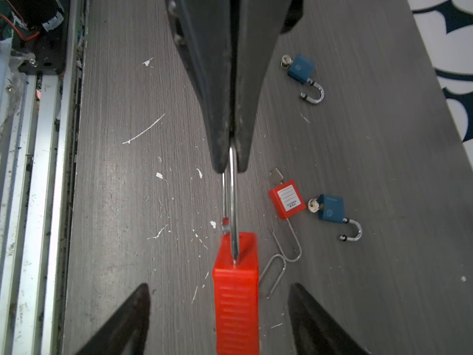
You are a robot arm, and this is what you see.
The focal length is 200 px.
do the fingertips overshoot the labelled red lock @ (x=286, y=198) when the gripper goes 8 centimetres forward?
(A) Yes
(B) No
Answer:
B
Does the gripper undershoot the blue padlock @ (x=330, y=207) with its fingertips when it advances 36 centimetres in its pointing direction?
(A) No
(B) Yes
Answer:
A
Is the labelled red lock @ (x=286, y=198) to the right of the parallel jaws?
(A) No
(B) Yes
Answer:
B
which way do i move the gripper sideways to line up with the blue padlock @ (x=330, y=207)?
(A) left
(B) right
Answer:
B
